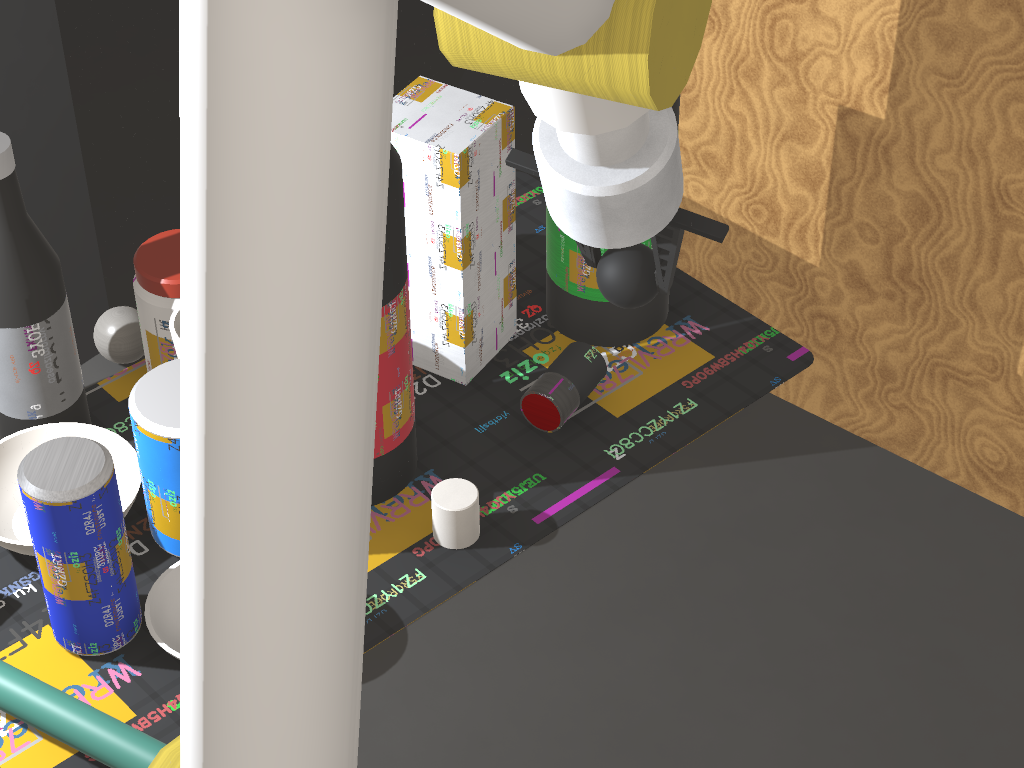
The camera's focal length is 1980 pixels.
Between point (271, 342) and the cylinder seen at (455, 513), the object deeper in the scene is the cylinder seen at (455, 513).
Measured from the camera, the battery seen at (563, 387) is 1.31 m away.
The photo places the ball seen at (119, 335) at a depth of 1.35 m.
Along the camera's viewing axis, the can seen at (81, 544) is 1.11 m out.
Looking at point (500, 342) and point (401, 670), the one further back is point (500, 342).
